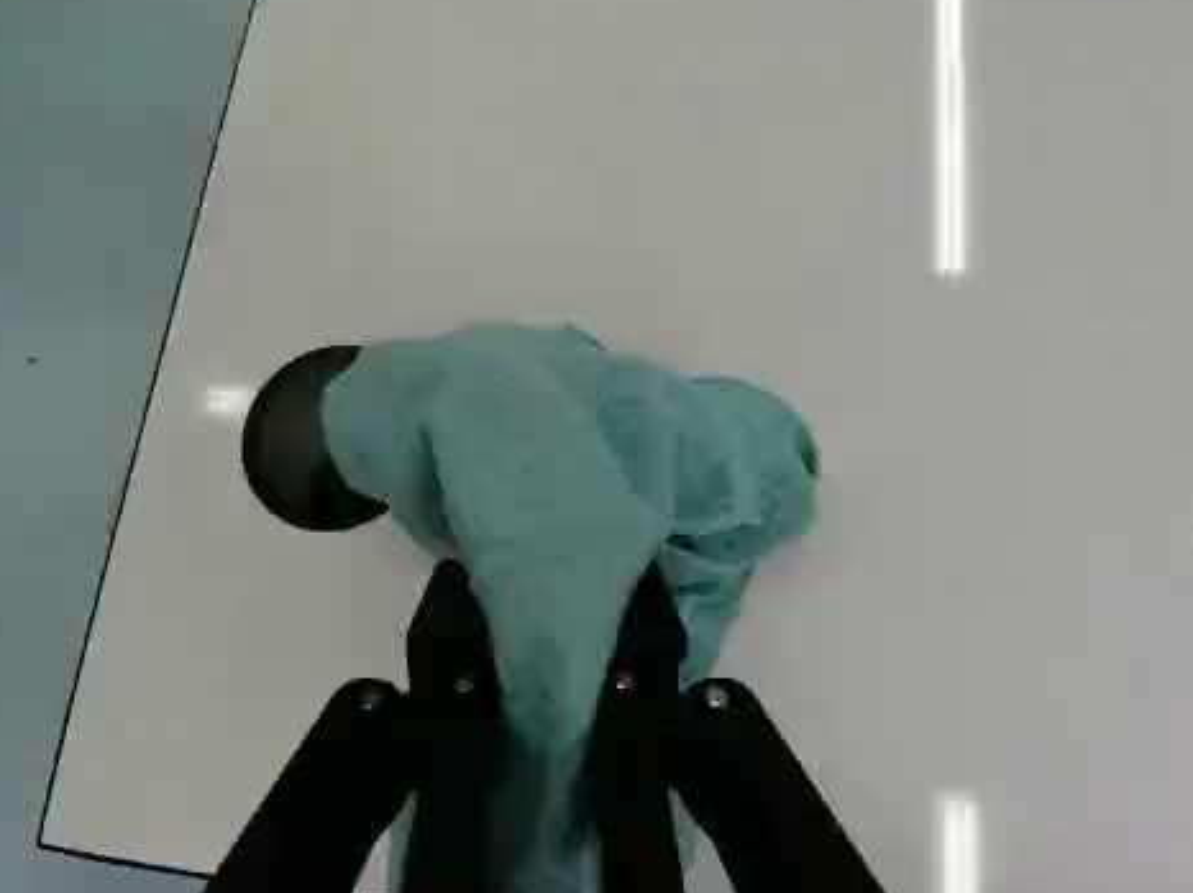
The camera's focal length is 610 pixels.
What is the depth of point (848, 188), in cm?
30.0
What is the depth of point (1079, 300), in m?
0.278
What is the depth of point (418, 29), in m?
0.339
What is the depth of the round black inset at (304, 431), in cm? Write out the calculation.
True size ≈ 8.2 cm
Opposite edges: (293, 359), (320, 531)
Size in the image = √((320 - 293)² + (531 - 359)²) = 174 px
Depth = focal length · true size / size in the image = 610 · 8.2 / 174 = 28.7 cm
